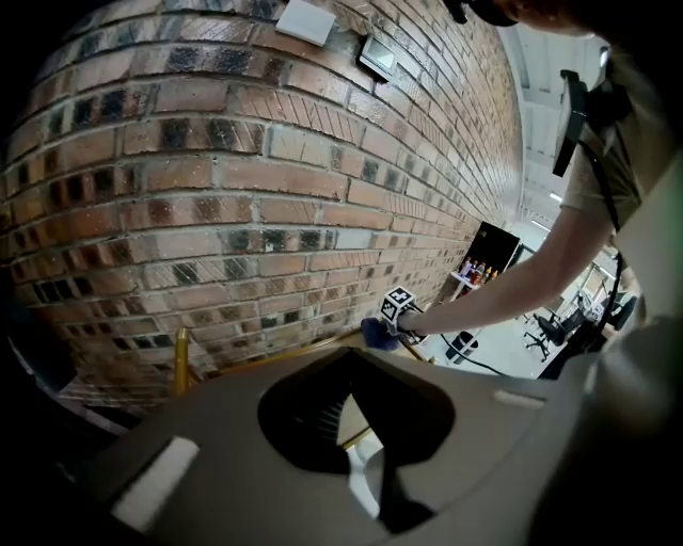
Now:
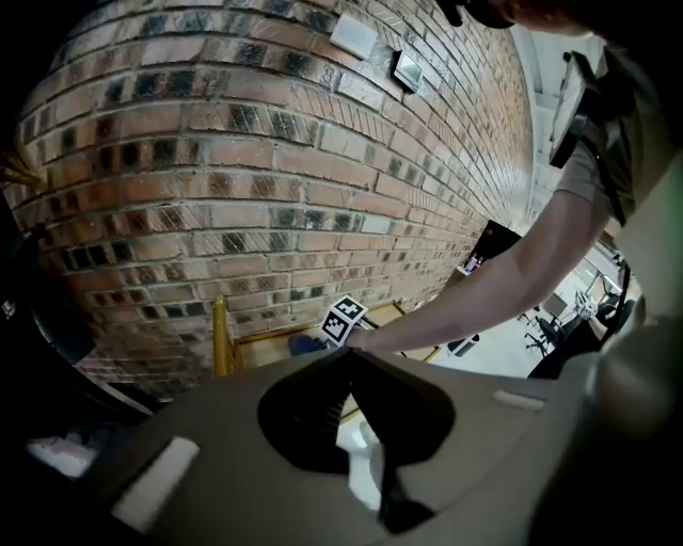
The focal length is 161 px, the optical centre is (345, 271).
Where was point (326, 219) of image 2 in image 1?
[288, 238]
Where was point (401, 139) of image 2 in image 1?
[375, 137]
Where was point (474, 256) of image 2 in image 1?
[468, 260]
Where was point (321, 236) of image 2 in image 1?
[286, 258]
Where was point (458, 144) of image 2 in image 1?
[445, 141]
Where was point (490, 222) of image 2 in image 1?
[483, 223]
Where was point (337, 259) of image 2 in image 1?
[311, 281]
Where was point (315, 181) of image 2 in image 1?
[269, 196]
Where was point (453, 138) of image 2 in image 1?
[438, 134]
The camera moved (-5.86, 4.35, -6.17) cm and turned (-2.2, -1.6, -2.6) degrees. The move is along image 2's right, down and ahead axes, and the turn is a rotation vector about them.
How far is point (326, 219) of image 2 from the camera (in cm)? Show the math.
Same point in image 1: (288, 238)
Lens distortion: small
Without the rotation = (288, 238) rotated by (2.2, 1.6, 2.6) degrees = (294, 229)
Parallax in x = 294 - 326 = -32 px
Pixels from centre = 294 - 345 = -51 px
Depth = (focal length × move right - pixels from centre × move ahead) / parallax = (161 × (-5.86) - (-51) × (-6.17)) / (-32) = (-943.46 - 314.67) / (-32) = -1258.13 / (-32) = 39.3 cm
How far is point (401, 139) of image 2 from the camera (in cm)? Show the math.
Same point in image 1: (375, 137)
Lens distortion: too large to triangulate
Depth by eye ≈ 34.2 cm
